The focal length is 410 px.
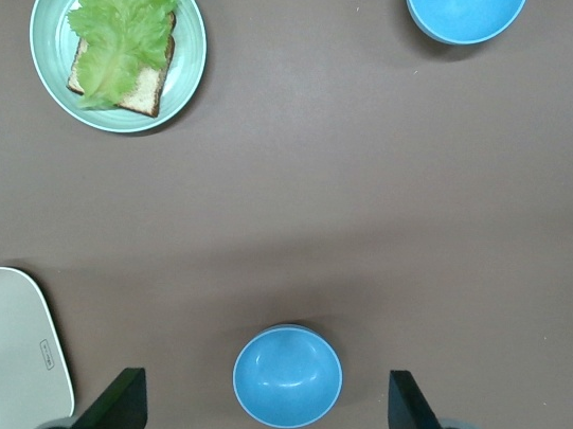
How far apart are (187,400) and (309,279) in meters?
0.241

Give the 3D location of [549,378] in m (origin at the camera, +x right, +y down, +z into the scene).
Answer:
(0.362, 0.227, 0.548)

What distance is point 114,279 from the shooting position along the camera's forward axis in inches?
20.99

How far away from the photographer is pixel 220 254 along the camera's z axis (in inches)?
20.75

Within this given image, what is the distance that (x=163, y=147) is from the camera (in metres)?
0.507

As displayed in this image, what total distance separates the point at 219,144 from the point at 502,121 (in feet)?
1.142

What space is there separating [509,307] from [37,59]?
0.657m

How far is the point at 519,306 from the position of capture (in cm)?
53.3

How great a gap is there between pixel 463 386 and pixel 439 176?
0.292m

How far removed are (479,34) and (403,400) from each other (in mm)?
454

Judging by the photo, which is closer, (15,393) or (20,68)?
(15,393)

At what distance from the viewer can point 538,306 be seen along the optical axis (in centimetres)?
53.3

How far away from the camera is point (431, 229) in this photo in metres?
0.519

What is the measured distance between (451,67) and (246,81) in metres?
0.247

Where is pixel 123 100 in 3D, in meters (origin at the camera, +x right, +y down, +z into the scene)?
(-0.190, -0.133, 0.484)

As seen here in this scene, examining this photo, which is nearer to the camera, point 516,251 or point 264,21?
point 264,21

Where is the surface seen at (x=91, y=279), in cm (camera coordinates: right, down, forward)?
(-25.3, 8.4, 53.4)

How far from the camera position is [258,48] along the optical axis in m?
0.488

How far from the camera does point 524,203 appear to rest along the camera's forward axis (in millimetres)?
513

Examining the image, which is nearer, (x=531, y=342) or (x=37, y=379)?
(x=37, y=379)

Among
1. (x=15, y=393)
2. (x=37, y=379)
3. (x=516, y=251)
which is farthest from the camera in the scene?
(x=516, y=251)

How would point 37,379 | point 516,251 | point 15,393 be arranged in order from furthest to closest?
point 516,251, point 37,379, point 15,393

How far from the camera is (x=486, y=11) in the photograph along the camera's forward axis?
1.504 feet
